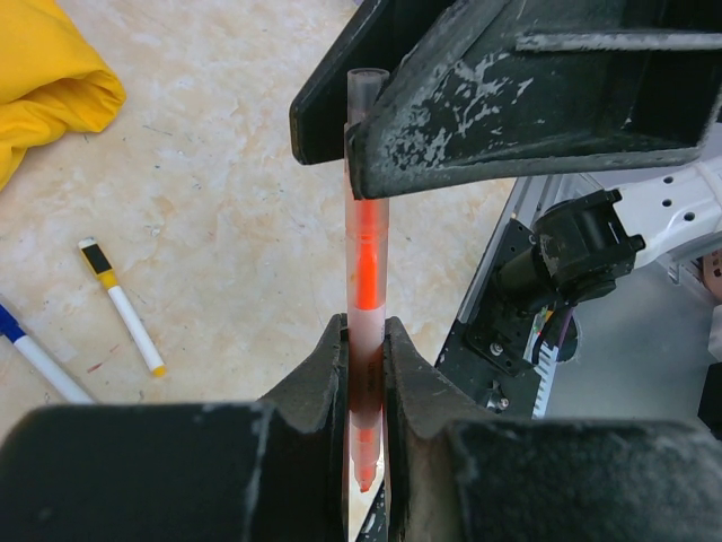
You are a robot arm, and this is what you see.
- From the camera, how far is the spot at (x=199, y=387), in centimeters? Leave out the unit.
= 31.8
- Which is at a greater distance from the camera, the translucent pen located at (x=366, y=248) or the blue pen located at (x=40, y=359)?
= blue pen
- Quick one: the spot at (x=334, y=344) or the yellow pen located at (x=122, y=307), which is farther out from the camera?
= yellow pen located at (x=122, y=307)
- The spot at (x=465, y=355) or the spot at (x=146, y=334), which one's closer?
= spot at (x=146, y=334)
